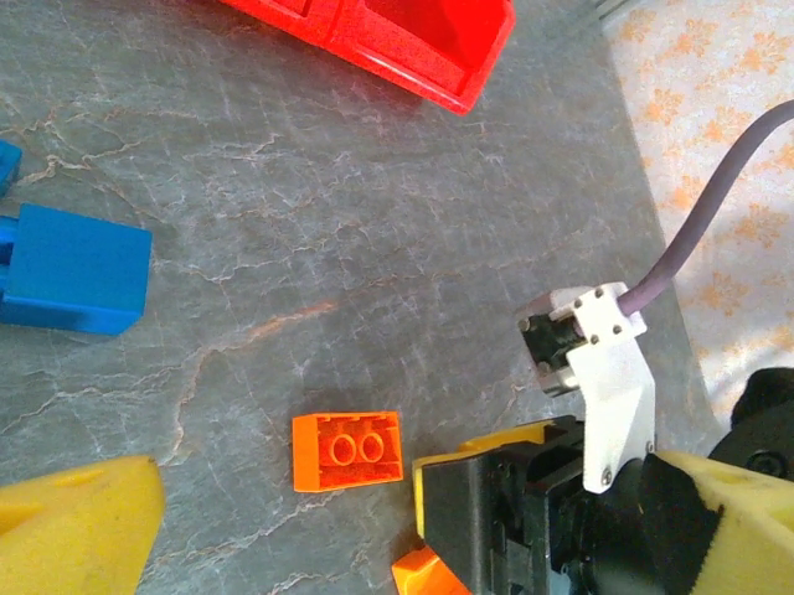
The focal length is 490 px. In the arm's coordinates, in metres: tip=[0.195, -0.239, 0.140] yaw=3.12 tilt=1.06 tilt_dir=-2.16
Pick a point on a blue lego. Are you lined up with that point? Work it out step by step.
Blue lego: at (72, 269)
Going straight down, the gripper lands at: (166, 485)
Error right in the picture ≈ -0.049 m
Error up in the picture ≈ 0.064 m
Picture right, in the arm's axes = (cos(yaw), sin(yaw)) = (cos(3.12), sin(3.12)) = (-1.000, 0.022)
Picture up, in the arm's axes = (-sin(yaw), cos(yaw)) = (-0.022, -1.000)
Move = error right · picture right + error up · picture up = -0.049 · (-1.000, 0.022) + 0.064 · (-0.022, -1.000) = (0.048, -0.065) m
Target = tip + move = (0.195, -0.239) + (0.048, -0.065) = (0.243, -0.304) m
Distance to move = √(0.048² + (-0.065)²) = 0.081 m
Lined up (within 0.02 m)? 0.081 ≥ 0.02, so no
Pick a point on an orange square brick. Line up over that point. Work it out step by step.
Orange square brick: at (340, 449)
Going straight down, the gripper lands at: (166, 485)
Error right in the picture ≈ 0.068 m
Error up in the picture ≈ 0.015 m
Picture right, in the arm's axes = (cos(yaw), sin(yaw)) = (cos(3.12), sin(3.12)) = (-1.000, 0.022)
Picture up, in the arm's axes = (-sin(yaw), cos(yaw)) = (-0.022, -1.000)
Move = error right · picture right + error up · picture up = 0.068 · (-1.000, 0.022) + 0.015 · (-0.022, -1.000) = (-0.068, -0.014) m
Target = tip + move = (0.195, -0.239) + (-0.068, -0.014) = (0.127, -0.253) m
Distance to move = √((-0.068)² + (-0.014)²) = 0.069 m
Lined up already (within 0.02 m)? 0.069 ≥ 0.02, so no
